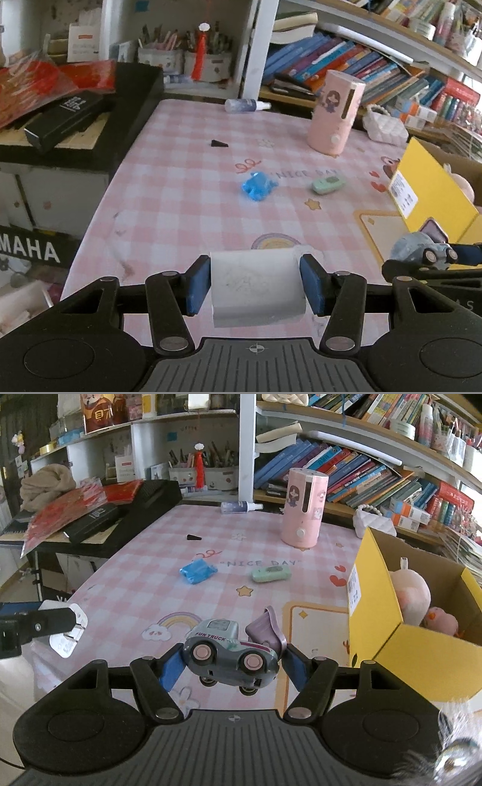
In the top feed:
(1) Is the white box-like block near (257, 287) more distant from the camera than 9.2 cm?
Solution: Yes
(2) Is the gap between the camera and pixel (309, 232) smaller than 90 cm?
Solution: Yes
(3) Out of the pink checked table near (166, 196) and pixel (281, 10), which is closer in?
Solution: The pink checked table near (166, 196) is the nearer one.
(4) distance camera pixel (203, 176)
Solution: 42.3 cm or so.
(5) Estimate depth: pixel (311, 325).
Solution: About 25.3 cm.
